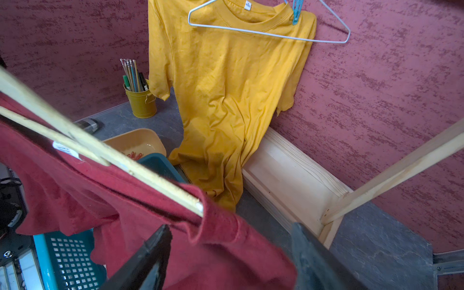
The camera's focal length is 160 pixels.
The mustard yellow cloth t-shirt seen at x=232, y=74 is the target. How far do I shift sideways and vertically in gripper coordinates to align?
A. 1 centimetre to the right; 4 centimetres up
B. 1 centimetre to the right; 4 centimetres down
A.
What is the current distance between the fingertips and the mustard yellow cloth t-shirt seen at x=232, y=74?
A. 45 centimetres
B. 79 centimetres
A.
